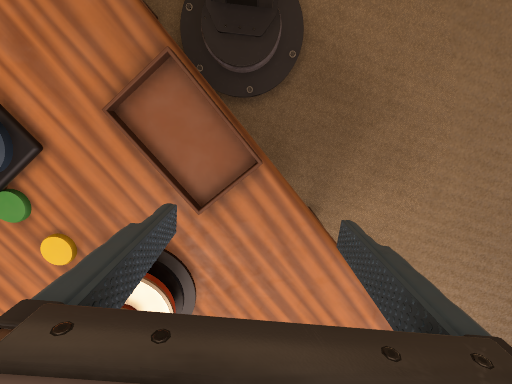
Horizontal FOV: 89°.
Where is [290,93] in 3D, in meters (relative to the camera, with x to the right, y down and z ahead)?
(0.147, -0.420, 1.110)

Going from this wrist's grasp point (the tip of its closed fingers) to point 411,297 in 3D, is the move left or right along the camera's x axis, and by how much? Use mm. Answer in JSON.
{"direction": "right", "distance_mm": 66}

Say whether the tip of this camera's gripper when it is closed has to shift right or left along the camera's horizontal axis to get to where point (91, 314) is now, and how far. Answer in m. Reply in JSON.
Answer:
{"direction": "left", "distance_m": 0.046}

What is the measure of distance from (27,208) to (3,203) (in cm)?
3.7

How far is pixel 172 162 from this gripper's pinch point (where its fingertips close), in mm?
281

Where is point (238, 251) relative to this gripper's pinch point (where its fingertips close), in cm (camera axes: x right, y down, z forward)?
(-3.4, 8.3, 27.5)

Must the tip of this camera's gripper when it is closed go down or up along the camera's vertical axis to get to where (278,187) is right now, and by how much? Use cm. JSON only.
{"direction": "up", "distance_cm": 3.5}

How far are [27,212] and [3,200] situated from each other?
0.132ft

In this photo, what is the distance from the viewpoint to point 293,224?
0.469 m

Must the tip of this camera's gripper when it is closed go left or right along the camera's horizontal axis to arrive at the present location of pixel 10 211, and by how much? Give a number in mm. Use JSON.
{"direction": "left", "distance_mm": 426}

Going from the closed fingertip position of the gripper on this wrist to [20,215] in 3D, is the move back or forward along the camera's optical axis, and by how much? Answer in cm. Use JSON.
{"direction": "forward", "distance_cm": 24.5}

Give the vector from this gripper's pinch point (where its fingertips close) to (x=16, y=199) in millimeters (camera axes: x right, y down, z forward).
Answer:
(-411, -14, 238)

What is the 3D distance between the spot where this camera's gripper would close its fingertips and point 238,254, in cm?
29.3

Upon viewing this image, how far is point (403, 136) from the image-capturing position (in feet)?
3.791

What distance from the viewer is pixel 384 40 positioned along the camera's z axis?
1.060m

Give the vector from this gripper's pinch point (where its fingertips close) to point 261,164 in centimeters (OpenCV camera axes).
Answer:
(0.7, -7.1, 21.1)

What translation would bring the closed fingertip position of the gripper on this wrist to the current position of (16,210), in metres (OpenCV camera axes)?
(-0.416, 0.005, 0.243)

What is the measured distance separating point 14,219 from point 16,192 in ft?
0.161

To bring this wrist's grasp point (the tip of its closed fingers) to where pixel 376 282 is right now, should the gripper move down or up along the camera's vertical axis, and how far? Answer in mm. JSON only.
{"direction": "down", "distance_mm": 23}

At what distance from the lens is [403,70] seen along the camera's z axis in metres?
1.088
